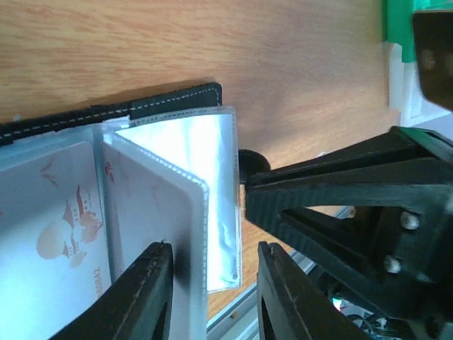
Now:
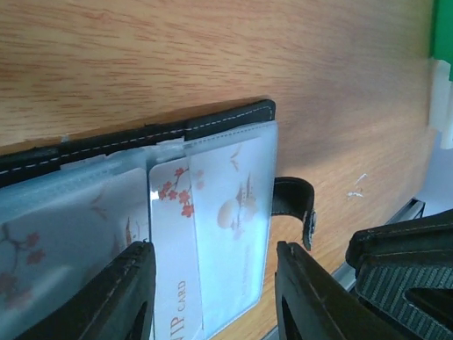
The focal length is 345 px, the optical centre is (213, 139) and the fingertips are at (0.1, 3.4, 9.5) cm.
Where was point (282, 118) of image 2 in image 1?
[229, 99]
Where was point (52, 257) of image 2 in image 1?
[8, 216]
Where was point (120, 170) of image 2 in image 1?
[68, 143]
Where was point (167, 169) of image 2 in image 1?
[113, 144]
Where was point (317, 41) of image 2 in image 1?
[259, 28]
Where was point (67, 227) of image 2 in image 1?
[20, 191]
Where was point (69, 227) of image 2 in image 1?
[23, 190]
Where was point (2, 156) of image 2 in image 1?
out of view
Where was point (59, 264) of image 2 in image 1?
[15, 221]
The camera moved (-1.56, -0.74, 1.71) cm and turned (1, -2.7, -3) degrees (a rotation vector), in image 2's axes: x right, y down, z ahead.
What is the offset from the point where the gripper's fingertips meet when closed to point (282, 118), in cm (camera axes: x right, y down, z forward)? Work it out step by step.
In image 1: (229, 99)
Lens distortion: small
Corrected for the turn = (229, 99) rotated by (-1, 2.7, 3) degrees = (247, 106)
Disparity in x = 247 - 282 = -35 px
Pixels from centre = 247 - 213 = 34 px
Depth = (focal length · move right - pixels from centre · move ahead) / disparity = (345 · (-1.56) - 34 · 1.71) / (-35) = (-538.2 - 58.14) / (-35) = -596.34 / (-35) = 17.0 cm
Right of the camera = (x - centre x) · depth / focal length = (282 - 213) · 17.0 / 345 = 3.4 cm
Down from the camera = (y - centre y) · depth / focal length = (118 - 139) · 17.0 / 345 = -1.0 cm
From the fingertips = (right, down, depth) - fingertips = (3.4, -1.0, 17.0) - (0.1, 3.4, 9.5) = (3.3, -4.4, 7.5) cm
Would the fingertips close on that exact spot? no
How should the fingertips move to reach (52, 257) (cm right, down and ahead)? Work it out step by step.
In image 1: (8, 216)
Lens distortion: small
Corrected for the turn = (8, 216) rotated by (-1, 2.7, 3) degrees = (25, 210)
Disparity in y = 210 - 257 = -47 px
Pixels from centre = 210 - 139 = 71 px
Depth = (focal length · move down - pixels from centre · move ahead) / disparity = (345 · (-0.74) - 71 · 1.71) / (-47) = (-255.3 - 121.41) / (-47) = -376.71 / (-47) = 8.0 cm
Right of the camera = (x - centre x) · depth / focal length = (52 - 213) · 8.0 / 345 = -3.7 cm
Down from the camera = (y - centre y) · depth / focal length = (257 - 139) · 8.0 / 345 = 2.7 cm
From the fingertips = (right, down, depth) - fingertips = (-3.7, 2.7, 8.0) - (0.1, 3.4, 9.5) = (-3.8, -0.7, -1.5) cm
Would the fingertips close on that exact spot? maybe
